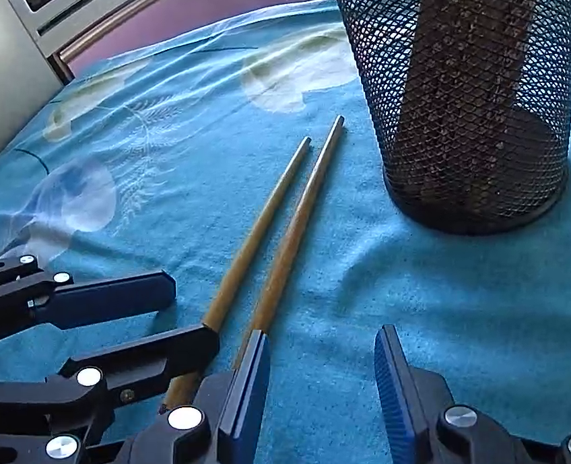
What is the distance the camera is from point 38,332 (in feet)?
0.659

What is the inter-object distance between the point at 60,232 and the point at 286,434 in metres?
0.217

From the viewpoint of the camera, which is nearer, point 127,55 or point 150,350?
point 150,350

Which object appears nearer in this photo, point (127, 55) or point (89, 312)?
point (89, 312)

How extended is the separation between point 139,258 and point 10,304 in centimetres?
8.1

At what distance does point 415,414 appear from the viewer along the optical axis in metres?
0.078

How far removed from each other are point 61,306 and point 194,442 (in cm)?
10.1

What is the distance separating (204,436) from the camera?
7.7 cm

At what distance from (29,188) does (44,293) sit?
25.3 cm

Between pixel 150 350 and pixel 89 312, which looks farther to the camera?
pixel 89 312

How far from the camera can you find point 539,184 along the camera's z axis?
0.418 ft

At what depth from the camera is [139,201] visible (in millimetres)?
244

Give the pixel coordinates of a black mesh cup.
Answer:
(473, 77)

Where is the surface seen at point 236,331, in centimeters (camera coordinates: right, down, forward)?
(-1.9, 3.8, 15.5)

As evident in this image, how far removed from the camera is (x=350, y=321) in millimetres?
141

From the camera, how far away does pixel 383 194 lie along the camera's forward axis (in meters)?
0.174

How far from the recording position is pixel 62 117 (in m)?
0.440

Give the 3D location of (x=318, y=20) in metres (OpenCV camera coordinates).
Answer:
(0.026, -0.184, 0.326)
